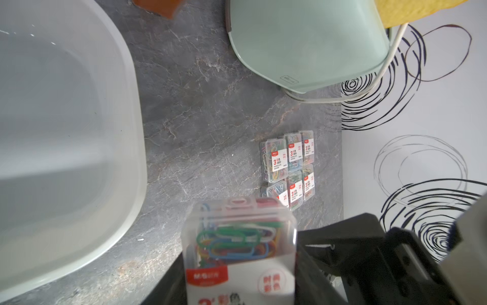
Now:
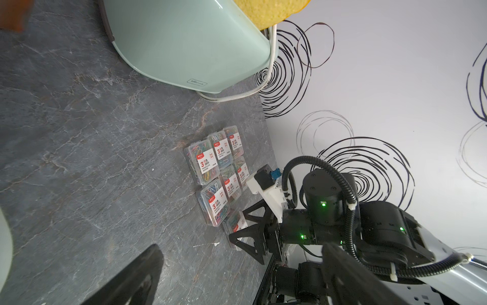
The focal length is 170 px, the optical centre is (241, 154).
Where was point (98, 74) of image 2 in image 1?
[211, 60]
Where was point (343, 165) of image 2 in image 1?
[436, 211]
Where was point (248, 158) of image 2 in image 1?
[315, 168]
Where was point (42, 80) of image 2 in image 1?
[175, 60]
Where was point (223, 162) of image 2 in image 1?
[292, 165]
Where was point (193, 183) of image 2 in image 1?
[260, 178]
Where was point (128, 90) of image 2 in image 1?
[229, 78]
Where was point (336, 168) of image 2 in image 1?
[424, 211]
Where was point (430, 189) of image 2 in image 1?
out of view
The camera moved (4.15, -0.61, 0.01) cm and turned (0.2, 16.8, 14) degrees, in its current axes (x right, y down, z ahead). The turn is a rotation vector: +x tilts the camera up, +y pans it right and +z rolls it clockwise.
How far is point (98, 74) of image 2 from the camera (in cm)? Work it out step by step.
Same point in image 1: (211, 60)
Lens distortion: small, but non-square pixels can throw off triangulation
Depth ~ 21.0 cm
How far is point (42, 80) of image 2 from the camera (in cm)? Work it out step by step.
Same point in image 1: (175, 60)
Lens distortion: small, but non-square pixels can throw off triangulation
Depth ~ 16.8 cm
